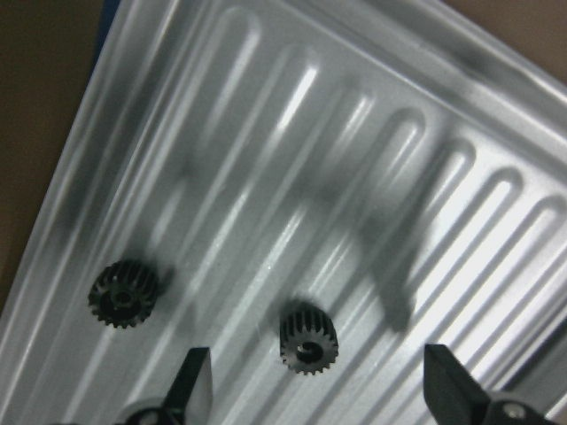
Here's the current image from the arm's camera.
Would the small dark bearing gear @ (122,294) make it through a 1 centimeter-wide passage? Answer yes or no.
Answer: no
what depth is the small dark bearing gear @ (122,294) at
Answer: 14.6 centimeters
